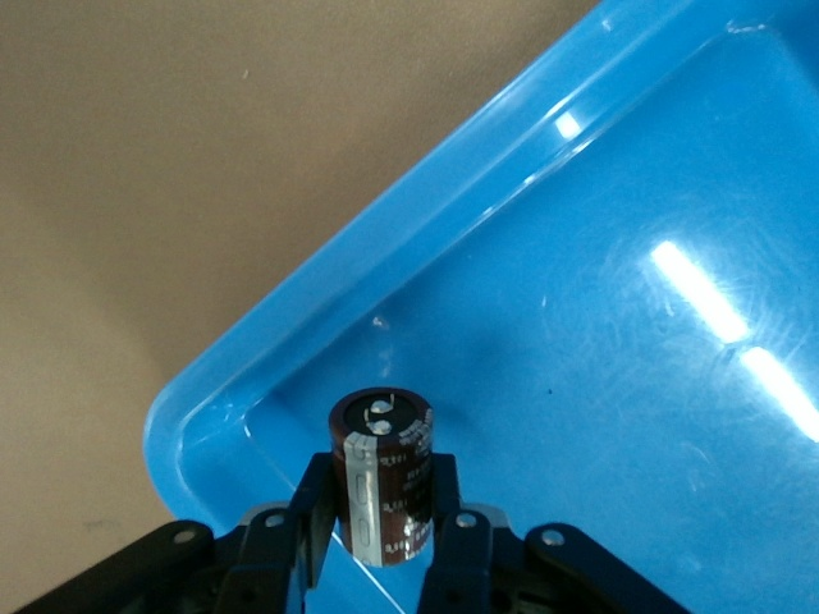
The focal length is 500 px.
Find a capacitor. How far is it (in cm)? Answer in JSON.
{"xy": [379, 425], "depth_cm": 13.5}
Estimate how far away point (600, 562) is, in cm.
10.1
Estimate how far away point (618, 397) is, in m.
0.17
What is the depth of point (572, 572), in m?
0.10
